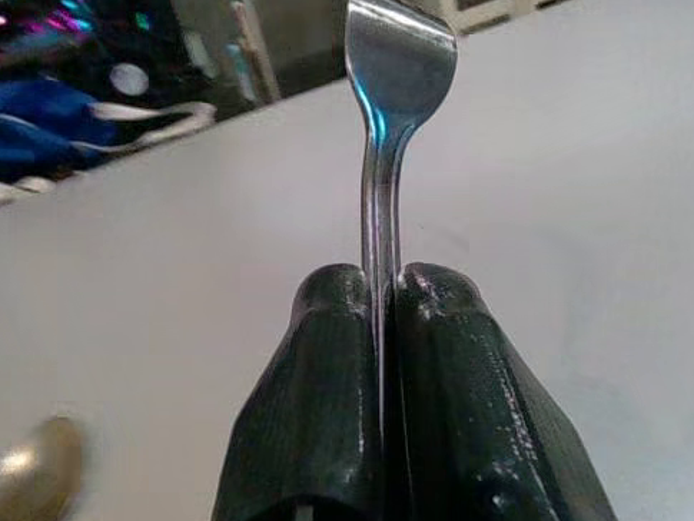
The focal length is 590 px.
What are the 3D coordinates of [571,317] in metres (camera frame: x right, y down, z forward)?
(0.104, 0.026, 0.271)

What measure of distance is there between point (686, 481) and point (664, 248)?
0.461ft

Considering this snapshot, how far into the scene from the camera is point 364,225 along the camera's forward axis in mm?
110

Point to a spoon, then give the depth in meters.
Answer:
(33, 505), 0.241 meters

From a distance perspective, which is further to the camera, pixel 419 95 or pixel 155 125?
pixel 155 125

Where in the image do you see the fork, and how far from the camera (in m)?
[392, 56], 0.118 m

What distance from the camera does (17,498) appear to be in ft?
0.800

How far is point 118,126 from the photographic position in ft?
2.686

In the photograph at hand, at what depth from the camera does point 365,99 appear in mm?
117

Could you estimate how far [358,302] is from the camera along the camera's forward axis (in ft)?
0.281

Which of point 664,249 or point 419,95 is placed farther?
point 664,249

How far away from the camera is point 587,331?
0.261 meters

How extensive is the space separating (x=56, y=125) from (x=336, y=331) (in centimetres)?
85.3

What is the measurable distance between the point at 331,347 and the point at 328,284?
0.069 ft

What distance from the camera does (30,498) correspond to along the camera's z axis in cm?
24.3

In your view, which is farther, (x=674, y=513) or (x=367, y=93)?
(x=674, y=513)

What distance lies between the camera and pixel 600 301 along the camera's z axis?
0.276 meters

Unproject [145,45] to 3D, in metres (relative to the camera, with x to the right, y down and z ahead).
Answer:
(-0.328, -0.350, 0.925)

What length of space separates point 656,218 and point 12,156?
29.20 inches
